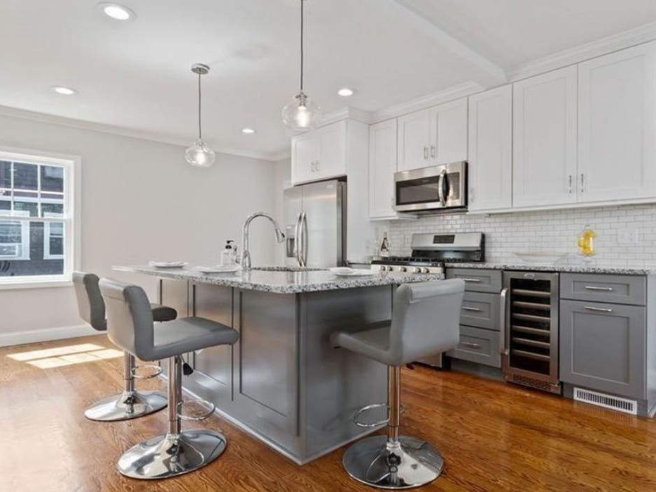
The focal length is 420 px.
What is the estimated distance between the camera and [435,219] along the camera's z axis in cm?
433

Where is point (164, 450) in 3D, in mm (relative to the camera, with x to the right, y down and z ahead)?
(-806, 1012, 2116)

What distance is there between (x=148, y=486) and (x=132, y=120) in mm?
4101

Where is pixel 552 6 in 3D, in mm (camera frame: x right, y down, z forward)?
(1393, -1480, 2487)

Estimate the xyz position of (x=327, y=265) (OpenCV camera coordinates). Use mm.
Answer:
(4, 216, 4560)

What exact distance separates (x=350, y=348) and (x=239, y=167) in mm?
4953

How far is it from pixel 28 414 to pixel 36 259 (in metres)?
2.68

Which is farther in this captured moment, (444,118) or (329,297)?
(444,118)

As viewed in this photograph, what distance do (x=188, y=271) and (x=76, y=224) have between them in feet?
9.99

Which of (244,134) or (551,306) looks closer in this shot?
(551,306)

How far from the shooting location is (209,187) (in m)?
6.04

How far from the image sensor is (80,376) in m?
3.49

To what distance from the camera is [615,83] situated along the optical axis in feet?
9.28

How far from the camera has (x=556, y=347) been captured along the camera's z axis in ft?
9.23

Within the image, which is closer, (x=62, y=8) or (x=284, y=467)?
(x=284, y=467)

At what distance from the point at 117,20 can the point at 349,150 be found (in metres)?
2.38

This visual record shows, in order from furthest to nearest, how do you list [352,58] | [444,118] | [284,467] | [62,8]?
[444,118] → [352,58] → [62,8] → [284,467]

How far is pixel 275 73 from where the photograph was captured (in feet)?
11.4

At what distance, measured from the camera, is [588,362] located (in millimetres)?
2663

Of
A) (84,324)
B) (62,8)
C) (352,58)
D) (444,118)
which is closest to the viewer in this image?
(62,8)

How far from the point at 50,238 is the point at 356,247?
11.3ft

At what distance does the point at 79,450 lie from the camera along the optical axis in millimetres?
2234

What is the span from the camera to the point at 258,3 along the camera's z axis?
2470 mm
